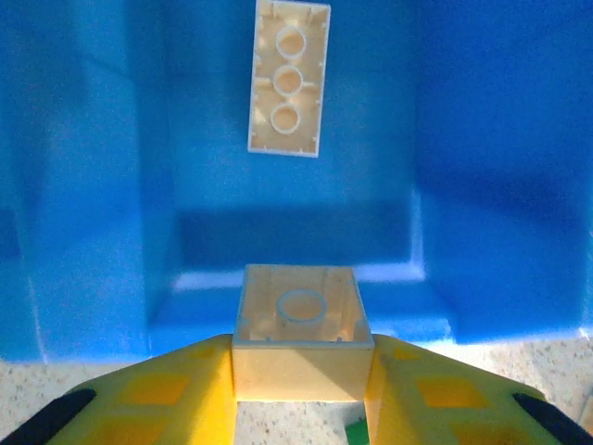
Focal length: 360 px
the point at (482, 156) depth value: 129 mm.
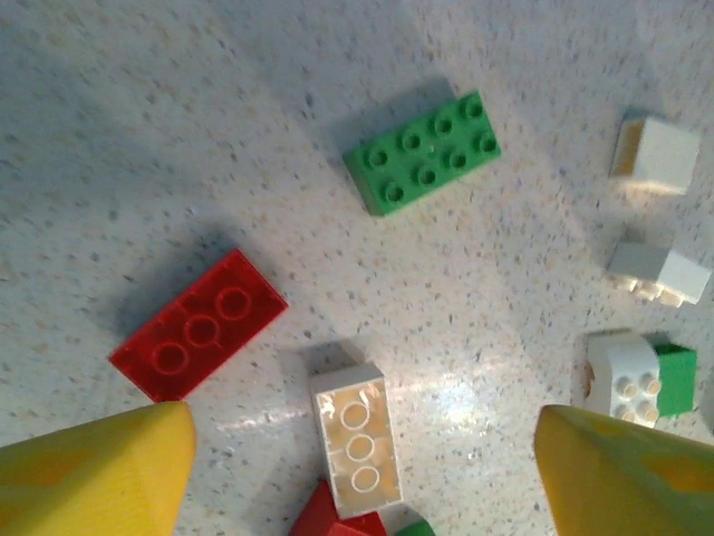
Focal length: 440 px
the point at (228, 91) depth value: 180 mm.
